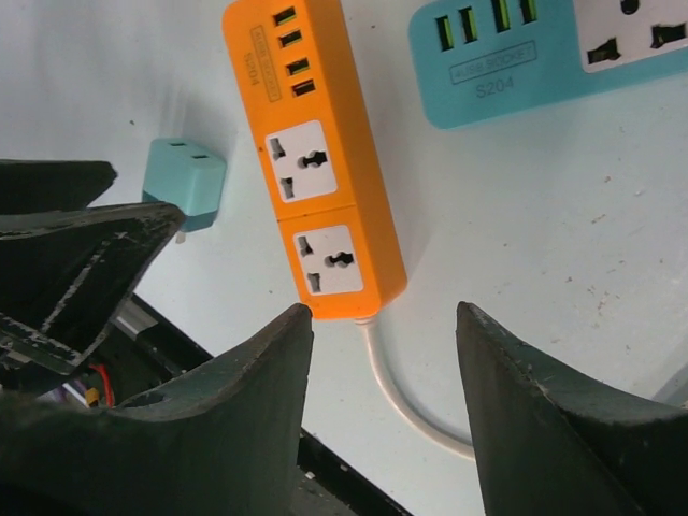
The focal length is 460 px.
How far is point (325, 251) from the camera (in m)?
0.228
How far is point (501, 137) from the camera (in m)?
0.207
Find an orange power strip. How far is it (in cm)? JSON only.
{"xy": [288, 42], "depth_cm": 20.7}
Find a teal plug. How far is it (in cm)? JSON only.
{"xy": [186, 171], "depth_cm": 25.8}
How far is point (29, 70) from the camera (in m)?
0.331
